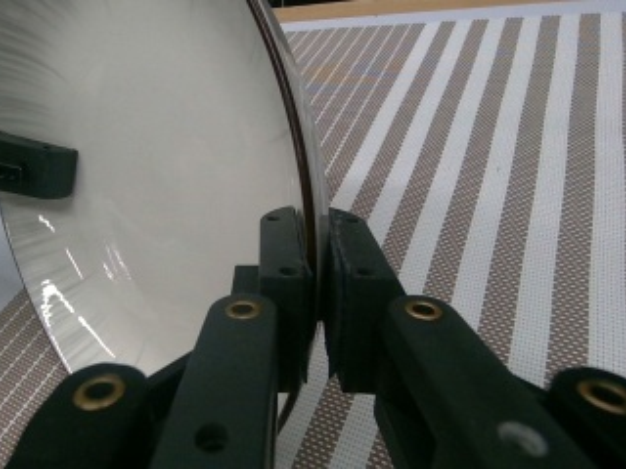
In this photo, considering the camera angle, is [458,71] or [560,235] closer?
[560,235]

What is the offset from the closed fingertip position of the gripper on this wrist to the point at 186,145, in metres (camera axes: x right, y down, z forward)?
(-0.043, -0.040, 0.034)

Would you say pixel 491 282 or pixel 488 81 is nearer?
pixel 491 282

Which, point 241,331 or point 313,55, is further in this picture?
point 313,55

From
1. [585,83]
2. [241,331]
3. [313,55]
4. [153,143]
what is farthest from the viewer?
[313,55]

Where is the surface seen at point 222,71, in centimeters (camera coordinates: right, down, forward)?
(-2.7, -4.8, 12.1)

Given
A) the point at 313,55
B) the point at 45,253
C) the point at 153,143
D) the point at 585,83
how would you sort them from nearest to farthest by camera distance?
the point at 153,143, the point at 45,253, the point at 585,83, the point at 313,55

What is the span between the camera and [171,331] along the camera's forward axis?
0.541 feet

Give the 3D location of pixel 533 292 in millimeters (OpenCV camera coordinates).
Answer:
(81, 21, 165)

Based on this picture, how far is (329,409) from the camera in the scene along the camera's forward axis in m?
0.149

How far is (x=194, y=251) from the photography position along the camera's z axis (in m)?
0.158

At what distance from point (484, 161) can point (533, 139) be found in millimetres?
28

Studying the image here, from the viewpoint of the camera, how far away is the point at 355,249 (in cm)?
8.9

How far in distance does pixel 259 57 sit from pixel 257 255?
0.058 meters

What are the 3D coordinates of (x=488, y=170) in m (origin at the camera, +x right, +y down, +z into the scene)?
(0.084, -0.031, 0.213)

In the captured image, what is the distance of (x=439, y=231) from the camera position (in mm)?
193

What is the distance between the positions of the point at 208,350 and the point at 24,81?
0.163m

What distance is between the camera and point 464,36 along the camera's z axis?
30.9 centimetres

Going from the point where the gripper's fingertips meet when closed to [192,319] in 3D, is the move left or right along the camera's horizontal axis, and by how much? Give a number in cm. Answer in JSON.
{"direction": "left", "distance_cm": 4.5}

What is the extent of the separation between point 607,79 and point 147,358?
27.5 centimetres

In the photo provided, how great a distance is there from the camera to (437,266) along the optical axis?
181mm

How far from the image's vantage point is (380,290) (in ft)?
0.256

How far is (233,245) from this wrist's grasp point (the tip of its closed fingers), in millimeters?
40

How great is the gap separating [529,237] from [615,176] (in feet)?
0.170

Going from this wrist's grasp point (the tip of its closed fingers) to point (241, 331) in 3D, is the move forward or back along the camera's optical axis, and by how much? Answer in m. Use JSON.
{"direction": "back", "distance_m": 0.047}

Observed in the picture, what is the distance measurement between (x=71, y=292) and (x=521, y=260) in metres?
0.189

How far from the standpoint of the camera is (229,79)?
0.397 ft
